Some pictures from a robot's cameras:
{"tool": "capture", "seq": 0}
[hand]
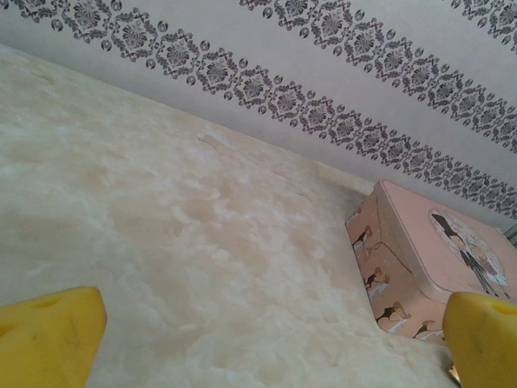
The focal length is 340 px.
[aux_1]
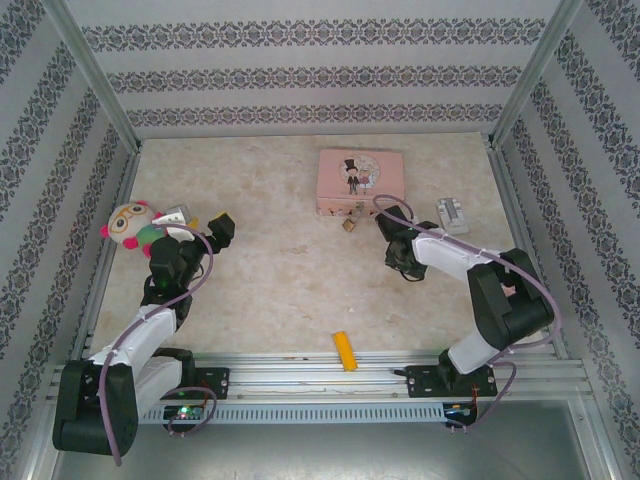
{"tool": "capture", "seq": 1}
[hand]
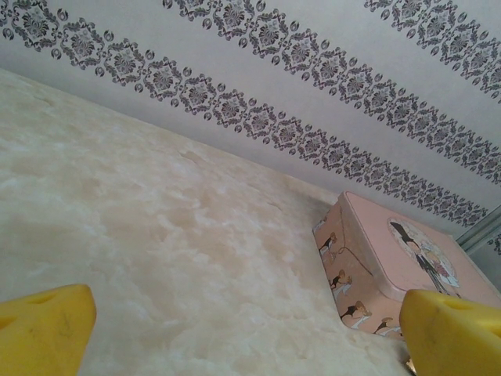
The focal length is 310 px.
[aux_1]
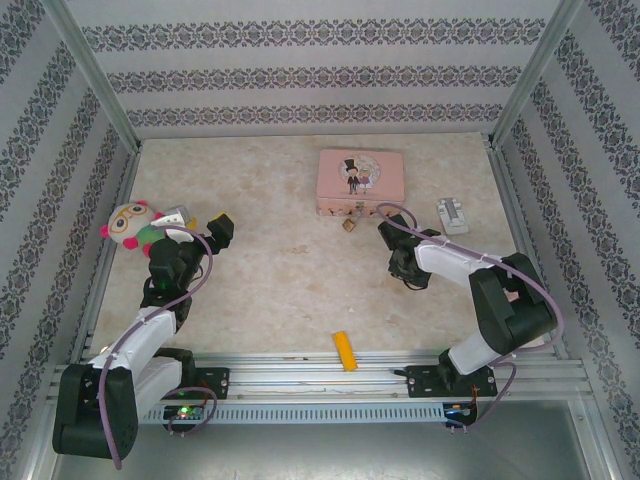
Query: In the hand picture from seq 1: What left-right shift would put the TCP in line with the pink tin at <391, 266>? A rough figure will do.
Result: Right: 17 cm
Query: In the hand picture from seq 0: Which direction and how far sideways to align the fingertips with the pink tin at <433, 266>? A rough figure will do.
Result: Right: 17 cm
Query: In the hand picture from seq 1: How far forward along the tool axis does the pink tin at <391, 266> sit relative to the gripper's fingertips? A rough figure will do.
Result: 22 cm
